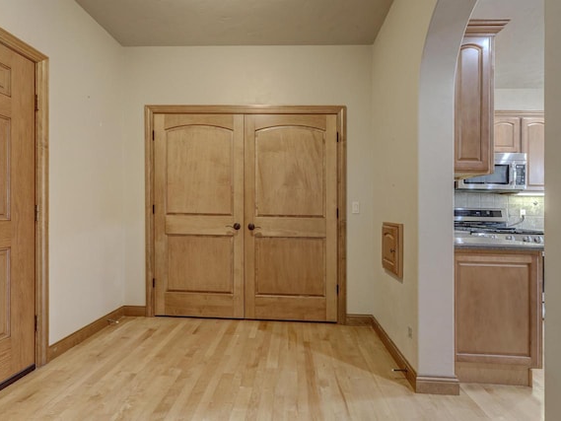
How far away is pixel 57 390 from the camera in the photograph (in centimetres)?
218

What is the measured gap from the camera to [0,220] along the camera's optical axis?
2.20m

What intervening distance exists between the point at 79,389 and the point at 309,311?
206cm

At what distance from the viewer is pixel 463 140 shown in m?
2.46

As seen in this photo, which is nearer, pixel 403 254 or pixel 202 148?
pixel 403 254

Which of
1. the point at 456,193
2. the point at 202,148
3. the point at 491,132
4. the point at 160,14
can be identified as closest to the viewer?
the point at 491,132

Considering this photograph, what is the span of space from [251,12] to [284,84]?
770 mm

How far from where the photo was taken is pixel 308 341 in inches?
120

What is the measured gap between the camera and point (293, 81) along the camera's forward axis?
361 centimetres

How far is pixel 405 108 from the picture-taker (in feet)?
8.22

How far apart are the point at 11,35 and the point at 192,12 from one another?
1356 mm

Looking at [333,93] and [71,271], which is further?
[333,93]

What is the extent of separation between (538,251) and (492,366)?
0.79 meters

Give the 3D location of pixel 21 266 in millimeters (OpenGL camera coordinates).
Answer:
(-1718, -372, -2372)

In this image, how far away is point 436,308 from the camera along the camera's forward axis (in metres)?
2.19

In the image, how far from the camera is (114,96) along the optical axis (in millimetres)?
3544

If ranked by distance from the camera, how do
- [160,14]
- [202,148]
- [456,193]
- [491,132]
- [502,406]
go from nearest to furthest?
1. [502,406]
2. [491,132]
3. [160,14]
4. [202,148]
5. [456,193]

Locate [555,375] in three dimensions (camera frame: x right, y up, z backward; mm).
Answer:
(761, -456, -997)

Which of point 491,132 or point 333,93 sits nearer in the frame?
point 491,132

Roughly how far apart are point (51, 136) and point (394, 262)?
270 cm

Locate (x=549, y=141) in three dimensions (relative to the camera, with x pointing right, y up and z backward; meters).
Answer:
(0.76, 0.20, -1.02)

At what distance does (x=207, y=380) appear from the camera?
232 cm

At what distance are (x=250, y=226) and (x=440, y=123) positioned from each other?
202 centimetres
